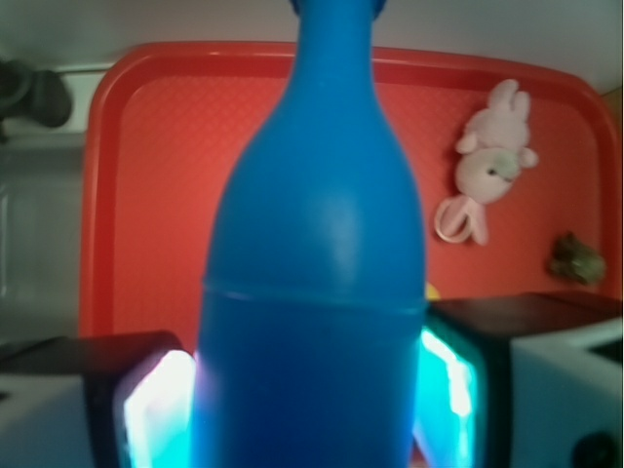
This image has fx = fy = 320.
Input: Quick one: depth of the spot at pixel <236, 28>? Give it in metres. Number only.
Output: 0.201
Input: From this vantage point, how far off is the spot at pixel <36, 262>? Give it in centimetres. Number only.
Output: 23.0
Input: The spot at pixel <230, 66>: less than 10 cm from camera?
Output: no
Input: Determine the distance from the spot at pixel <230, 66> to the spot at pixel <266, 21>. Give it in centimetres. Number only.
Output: 3.7
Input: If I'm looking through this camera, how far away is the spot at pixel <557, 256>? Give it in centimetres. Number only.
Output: 22.3
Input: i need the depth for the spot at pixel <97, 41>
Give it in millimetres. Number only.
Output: 204
